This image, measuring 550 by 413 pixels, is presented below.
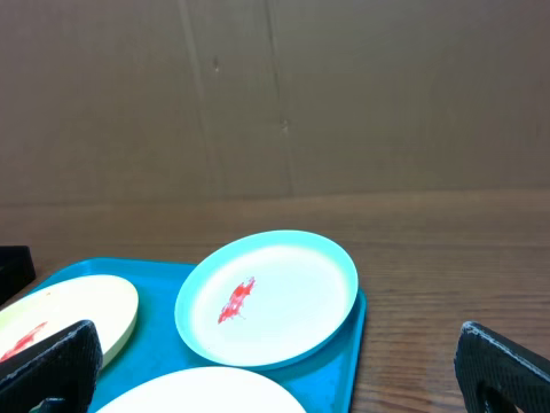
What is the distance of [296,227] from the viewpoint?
0.55 metres

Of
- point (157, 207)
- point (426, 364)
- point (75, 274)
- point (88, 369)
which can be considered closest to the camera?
point (88, 369)

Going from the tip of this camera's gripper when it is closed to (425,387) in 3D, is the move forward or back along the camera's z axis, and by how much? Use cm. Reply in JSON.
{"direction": "forward", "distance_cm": 18.5}

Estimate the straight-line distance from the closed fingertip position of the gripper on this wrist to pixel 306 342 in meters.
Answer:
0.25

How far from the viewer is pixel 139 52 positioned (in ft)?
2.05

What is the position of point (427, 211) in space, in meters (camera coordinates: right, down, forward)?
(0.218, 0.007, 0.528)

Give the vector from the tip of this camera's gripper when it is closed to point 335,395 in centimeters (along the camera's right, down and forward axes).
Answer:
(4.6, 10.9, 18.8)

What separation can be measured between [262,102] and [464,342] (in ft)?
1.82

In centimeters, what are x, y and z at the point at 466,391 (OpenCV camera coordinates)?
(4.7, 4.5, 8.9)

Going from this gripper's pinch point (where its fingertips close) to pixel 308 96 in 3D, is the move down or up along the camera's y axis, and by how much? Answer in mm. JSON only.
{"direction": "up", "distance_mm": 205}

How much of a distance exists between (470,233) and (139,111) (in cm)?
57.3

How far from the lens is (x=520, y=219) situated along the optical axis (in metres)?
0.47

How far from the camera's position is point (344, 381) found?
0.29 m

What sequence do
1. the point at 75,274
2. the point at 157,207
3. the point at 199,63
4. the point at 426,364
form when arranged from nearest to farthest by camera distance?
the point at 426,364 → the point at 75,274 → the point at 199,63 → the point at 157,207

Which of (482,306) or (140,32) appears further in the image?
(140,32)

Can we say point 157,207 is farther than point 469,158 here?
Yes

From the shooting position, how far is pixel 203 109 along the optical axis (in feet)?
2.09

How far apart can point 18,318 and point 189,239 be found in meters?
0.23

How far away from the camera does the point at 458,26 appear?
48.4 cm

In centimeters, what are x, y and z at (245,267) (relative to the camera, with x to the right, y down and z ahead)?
(-3.4, 7.1, 43.4)

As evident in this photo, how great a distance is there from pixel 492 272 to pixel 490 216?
12.9cm

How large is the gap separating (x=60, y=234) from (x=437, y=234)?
62.3 centimetres

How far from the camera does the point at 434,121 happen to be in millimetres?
542

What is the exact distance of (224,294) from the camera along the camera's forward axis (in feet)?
1.33

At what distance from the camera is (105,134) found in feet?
2.35

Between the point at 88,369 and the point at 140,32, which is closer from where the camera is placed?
the point at 88,369

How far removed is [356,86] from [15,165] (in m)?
0.75
